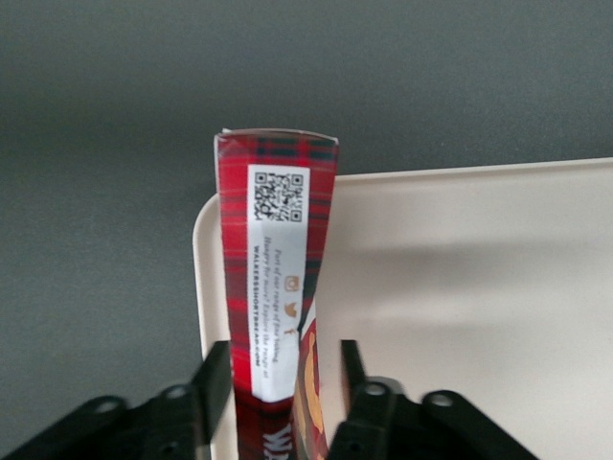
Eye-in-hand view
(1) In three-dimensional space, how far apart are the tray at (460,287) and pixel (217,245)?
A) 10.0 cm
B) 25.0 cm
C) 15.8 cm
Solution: C) 15.8 cm
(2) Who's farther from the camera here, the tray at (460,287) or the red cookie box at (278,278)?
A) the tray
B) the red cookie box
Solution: A) the tray
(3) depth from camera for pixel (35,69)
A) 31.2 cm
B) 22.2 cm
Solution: B) 22.2 cm
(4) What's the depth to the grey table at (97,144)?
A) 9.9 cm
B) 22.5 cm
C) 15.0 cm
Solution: B) 22.5 cm
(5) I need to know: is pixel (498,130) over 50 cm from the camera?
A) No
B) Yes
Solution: A) No
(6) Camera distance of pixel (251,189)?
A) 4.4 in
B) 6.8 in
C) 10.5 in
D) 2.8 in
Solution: A) 4.4 in
